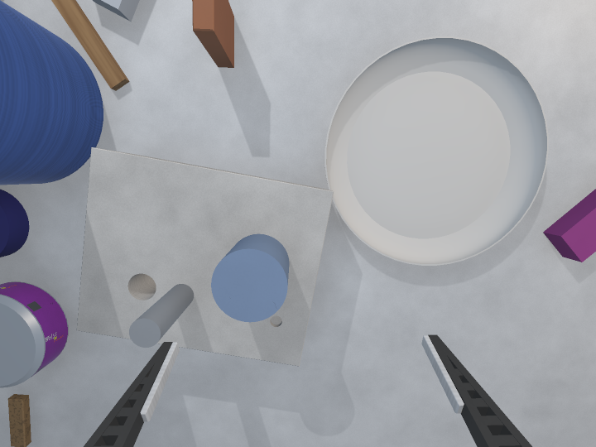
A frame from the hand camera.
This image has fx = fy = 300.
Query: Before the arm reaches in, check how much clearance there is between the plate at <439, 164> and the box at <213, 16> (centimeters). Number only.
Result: 9.0
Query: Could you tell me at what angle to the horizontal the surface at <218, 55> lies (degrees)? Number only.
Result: 90
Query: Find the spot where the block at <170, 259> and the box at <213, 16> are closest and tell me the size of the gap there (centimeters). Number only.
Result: 8.3
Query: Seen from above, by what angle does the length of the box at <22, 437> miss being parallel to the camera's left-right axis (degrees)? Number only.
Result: 85
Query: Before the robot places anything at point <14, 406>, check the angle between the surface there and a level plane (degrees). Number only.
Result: 0
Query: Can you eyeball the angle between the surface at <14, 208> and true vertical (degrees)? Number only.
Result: 0
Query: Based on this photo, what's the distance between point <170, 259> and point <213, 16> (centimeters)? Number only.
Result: 16.1
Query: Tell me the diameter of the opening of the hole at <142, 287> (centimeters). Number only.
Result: 2.0
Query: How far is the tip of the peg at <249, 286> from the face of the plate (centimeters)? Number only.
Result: 4.6
